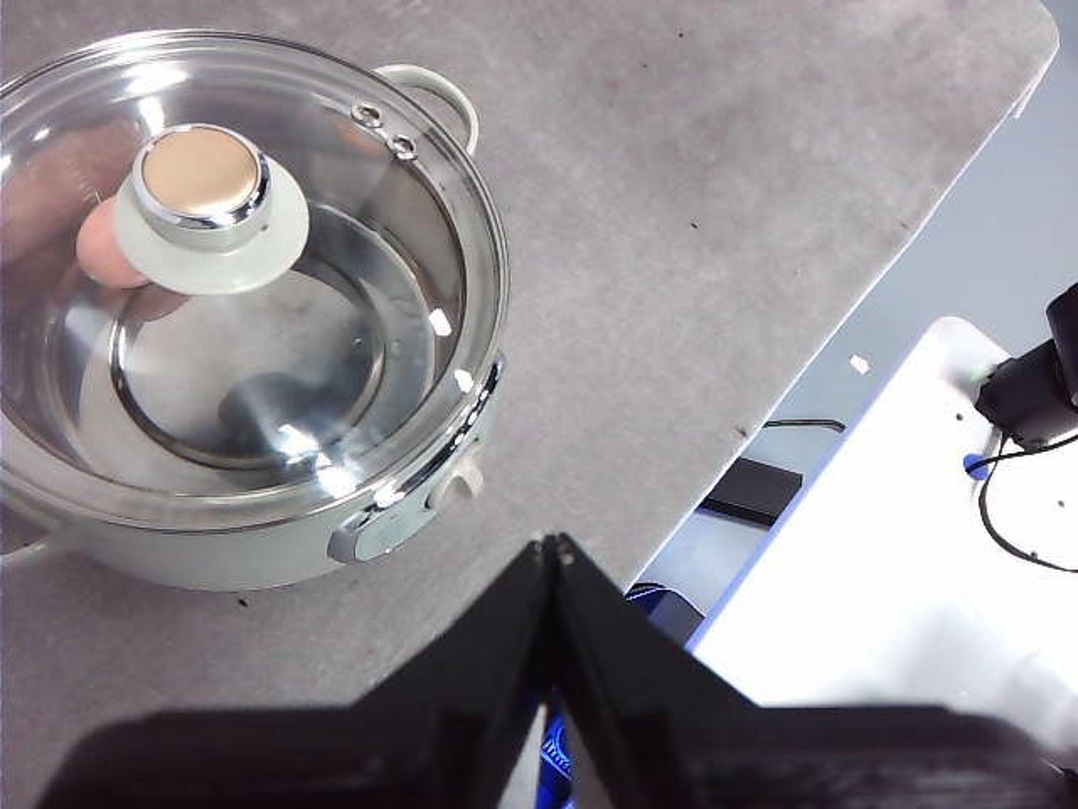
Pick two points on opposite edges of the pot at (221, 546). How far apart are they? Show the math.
Actual size: about 26.5 cm
Edges: (255, 36), (255, 590)
Apparent size = 590 - 36 = 554 px
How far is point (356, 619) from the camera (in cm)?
41.3
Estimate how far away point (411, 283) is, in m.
0.429
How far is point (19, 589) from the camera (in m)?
0.380
